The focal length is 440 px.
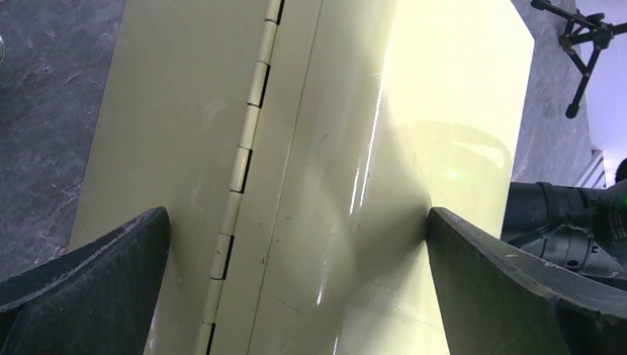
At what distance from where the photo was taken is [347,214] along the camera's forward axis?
11.2 cm

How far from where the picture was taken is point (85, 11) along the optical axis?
0.24m

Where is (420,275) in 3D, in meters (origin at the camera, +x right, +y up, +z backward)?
(0.034, -0.031, -0.141)

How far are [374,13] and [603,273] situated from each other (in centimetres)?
25.0

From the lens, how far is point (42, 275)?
0.09 metres

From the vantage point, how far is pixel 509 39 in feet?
0.59

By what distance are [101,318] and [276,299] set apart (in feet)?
0.13

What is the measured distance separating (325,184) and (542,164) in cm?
64.1

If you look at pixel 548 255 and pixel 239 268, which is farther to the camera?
pixel 548 255

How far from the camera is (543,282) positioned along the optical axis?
0.09m

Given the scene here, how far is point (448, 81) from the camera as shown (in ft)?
0.47

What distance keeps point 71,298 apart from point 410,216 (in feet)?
0.30

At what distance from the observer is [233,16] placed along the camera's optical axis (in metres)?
0.14

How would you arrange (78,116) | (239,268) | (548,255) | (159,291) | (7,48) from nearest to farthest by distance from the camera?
(239,268) → (159,291) → (7,48) → (78,116) → (548,255)

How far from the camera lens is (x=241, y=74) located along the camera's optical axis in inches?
5.08

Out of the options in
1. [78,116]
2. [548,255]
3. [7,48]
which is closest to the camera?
[7,48]

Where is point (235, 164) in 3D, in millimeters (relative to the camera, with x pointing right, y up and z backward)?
(-22, 4, -123)

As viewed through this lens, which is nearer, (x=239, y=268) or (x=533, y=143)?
(x=239, y=268)

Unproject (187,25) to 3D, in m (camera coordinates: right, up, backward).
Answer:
(-0.050, 0.060, -0.170)

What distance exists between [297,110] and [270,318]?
0.177ft

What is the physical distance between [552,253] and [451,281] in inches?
7.22

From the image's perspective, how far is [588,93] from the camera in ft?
2.56
